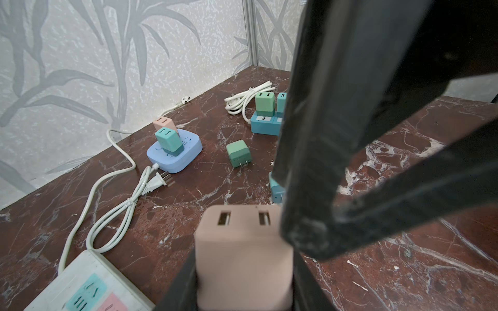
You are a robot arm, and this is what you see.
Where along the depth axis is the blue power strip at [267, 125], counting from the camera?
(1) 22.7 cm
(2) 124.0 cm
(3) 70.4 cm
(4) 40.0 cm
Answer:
4
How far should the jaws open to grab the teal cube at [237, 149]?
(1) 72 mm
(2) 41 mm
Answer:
2
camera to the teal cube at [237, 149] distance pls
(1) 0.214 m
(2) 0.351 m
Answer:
2
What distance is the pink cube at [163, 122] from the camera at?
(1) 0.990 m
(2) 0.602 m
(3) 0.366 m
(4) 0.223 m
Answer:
3
